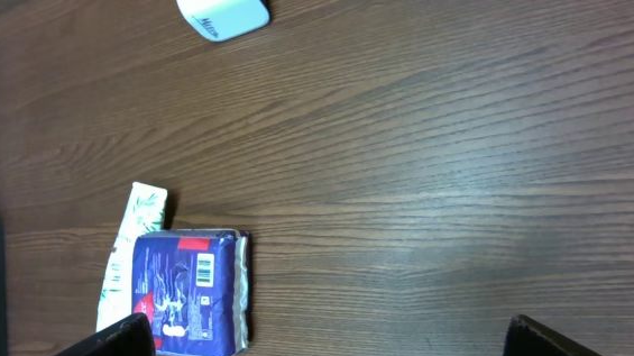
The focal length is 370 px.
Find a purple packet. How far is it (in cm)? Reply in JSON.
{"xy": [189, 262], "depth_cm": 37.7}
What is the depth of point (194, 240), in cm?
37.9
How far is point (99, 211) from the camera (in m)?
0.50
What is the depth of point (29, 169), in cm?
56.4
